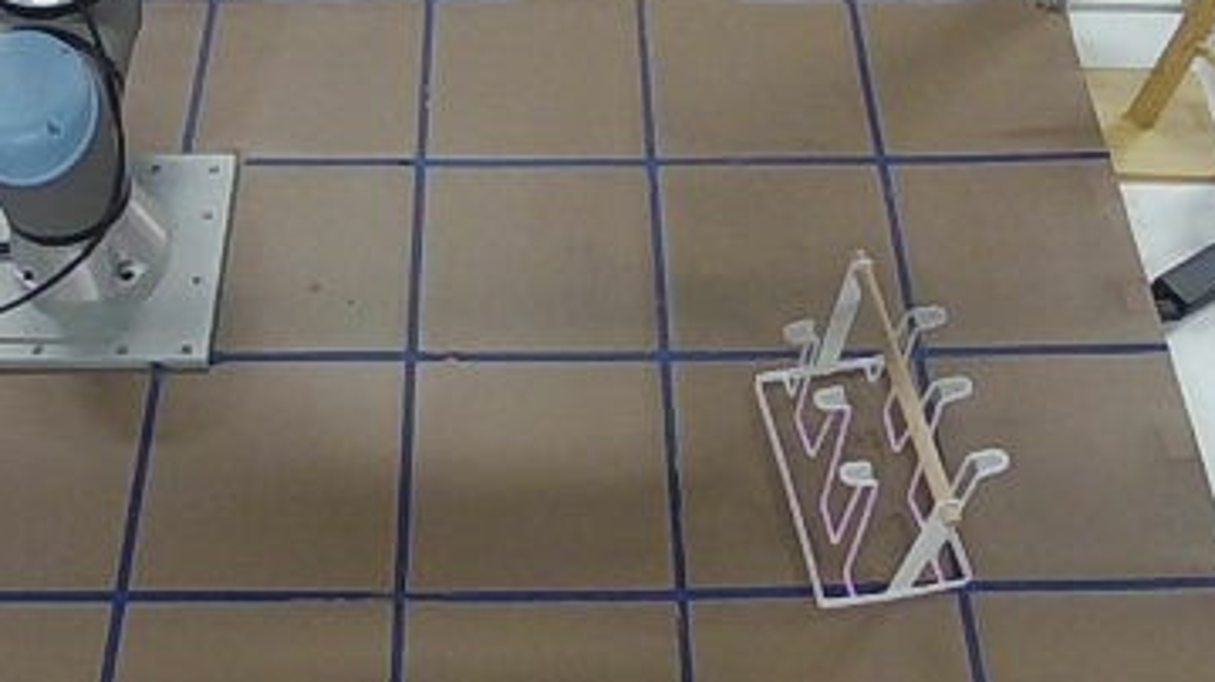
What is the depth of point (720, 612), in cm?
105.3
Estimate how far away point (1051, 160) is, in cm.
129.4
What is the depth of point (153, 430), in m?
1.145
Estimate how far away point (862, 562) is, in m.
1.067
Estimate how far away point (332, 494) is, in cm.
111.3
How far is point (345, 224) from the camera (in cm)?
125.9
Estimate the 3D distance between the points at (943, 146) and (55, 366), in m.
0.925
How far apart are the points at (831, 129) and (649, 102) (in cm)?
19.6
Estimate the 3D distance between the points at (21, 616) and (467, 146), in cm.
63.8
